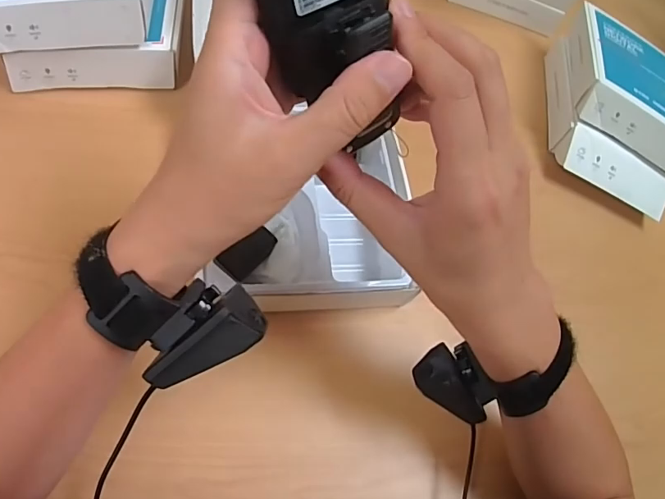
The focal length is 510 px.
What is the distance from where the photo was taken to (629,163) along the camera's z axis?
0.525 meters

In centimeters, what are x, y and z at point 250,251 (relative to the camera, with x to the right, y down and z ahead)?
(-6.5, 0.2, 39.7)

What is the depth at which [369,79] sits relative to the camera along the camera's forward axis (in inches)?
7.62

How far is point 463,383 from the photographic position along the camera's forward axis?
0.316 m

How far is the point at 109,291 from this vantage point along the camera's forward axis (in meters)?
0.211

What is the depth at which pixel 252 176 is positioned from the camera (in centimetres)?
19.6

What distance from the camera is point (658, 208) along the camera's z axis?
542 mm

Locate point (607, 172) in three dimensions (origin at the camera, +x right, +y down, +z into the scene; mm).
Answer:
(328, -81, 523)

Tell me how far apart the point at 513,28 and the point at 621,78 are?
21.0cm

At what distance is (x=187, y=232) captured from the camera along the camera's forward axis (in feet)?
0.680

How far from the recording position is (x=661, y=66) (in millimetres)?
537

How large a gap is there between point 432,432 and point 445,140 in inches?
11.11

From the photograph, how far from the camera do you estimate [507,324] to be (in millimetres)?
263

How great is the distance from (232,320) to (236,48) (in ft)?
0.426

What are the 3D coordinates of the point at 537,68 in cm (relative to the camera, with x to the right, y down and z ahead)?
(29.3, -23.5, 62.1)
